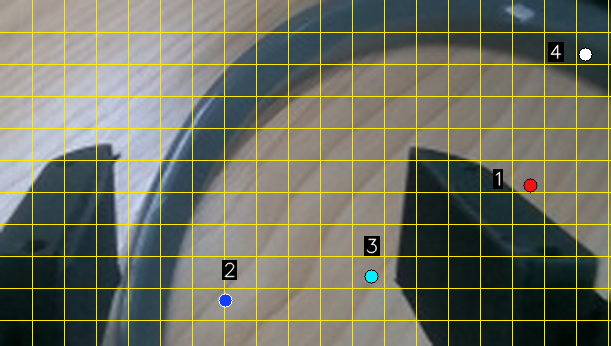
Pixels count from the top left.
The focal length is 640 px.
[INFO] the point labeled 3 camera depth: 7.2 inches
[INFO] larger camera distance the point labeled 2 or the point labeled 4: the point labeled 4
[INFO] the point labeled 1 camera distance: 8.6 inches
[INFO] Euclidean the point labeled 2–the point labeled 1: 4.3 inches
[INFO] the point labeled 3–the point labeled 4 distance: 4.6 inches
